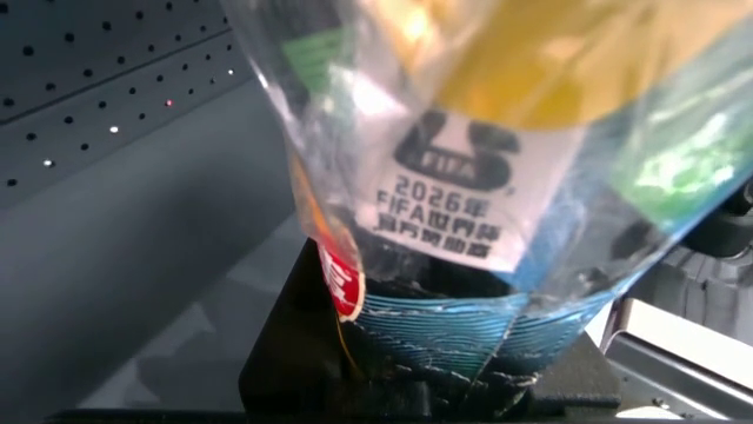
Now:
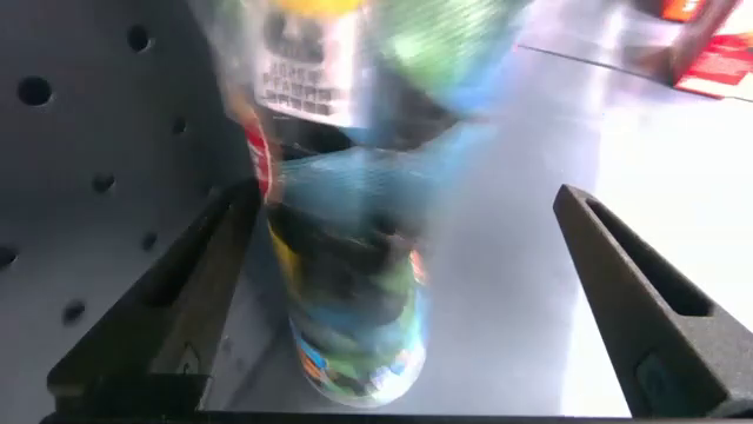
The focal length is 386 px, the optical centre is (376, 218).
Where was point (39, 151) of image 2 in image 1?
out of view
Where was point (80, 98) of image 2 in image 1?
out of view
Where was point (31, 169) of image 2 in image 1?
out of view
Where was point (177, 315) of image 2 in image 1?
on the gripper
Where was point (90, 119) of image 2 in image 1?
out of view
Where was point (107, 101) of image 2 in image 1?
out of view
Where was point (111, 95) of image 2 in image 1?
out of view
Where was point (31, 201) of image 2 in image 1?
out of view
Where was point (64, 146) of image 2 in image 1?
out of view
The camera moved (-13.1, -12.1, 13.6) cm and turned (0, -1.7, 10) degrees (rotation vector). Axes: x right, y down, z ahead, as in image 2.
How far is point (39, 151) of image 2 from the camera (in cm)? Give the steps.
Match in image 1: out of view, so can't triangulate
Depth by eye ≈ 7.7 cm
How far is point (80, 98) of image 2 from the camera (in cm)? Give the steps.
Match in image 1: out of view, so can't triangulate
Depth by eye ≈ 8.0 cm
